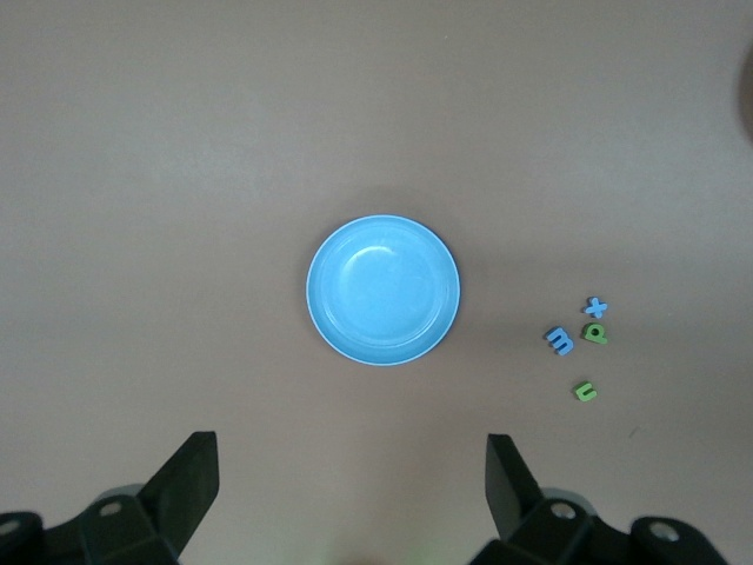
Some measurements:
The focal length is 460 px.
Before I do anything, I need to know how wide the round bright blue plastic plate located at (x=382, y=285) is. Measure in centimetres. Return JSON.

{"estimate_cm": 19.9}

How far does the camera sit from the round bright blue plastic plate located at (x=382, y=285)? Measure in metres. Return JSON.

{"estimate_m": 0.614}

